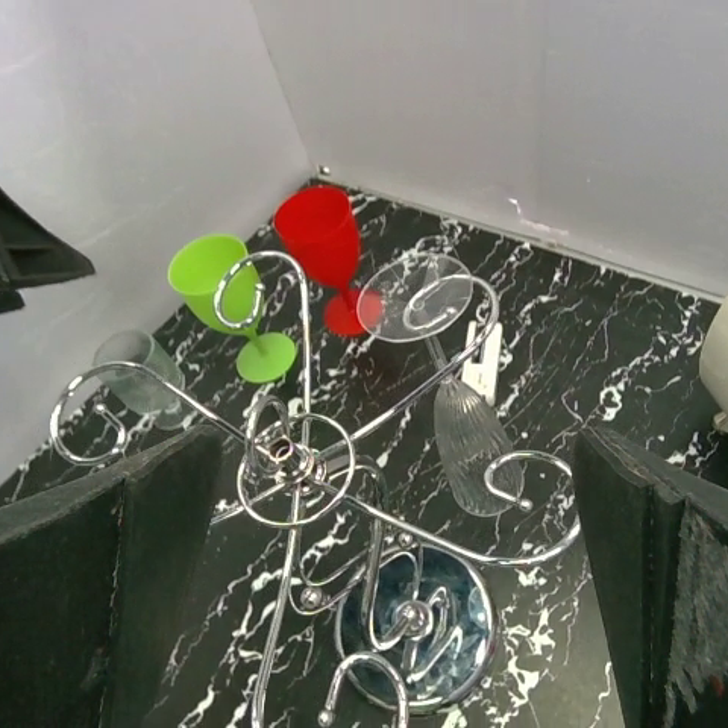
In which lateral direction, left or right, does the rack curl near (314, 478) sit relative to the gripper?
Left
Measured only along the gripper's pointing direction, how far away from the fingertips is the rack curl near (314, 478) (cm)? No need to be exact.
5cm
